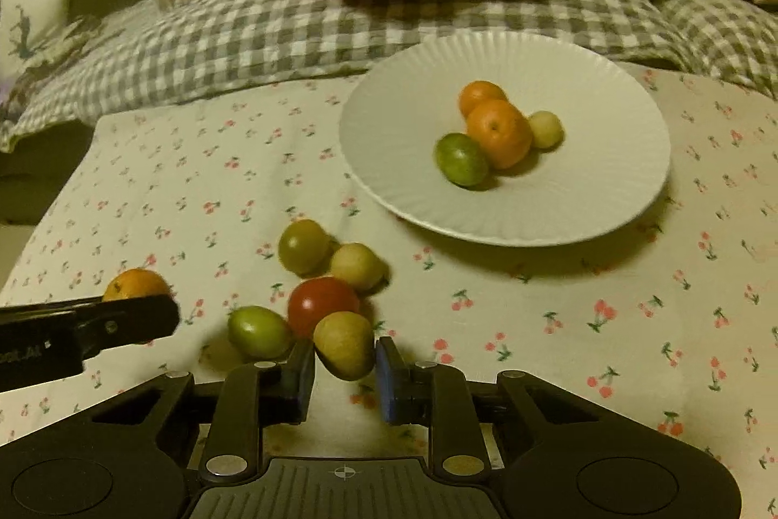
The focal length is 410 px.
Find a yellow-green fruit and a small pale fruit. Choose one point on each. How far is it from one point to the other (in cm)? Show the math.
Yellow-green fruit: at (356, 263), depth: about 21.1 cm
Small pale fruit: at (344, 339), depth: about 13.2 cm
Gap across the image: about 2.3 cm
Depth gap = 21.1 - 13.2 = 7.9 cm
Straight-line distance = sqrt(gap across the image^2 + depth gap^2) = sqrt(2.3^2 + 7.9^2) = 8.2 cm
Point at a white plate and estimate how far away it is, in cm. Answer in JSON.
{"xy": [581, 190], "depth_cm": 19.9}
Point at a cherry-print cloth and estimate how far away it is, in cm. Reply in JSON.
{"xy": [656, 319], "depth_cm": 16.0}
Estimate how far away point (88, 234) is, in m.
0.332
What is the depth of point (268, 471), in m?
0.056
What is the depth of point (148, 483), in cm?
4.9
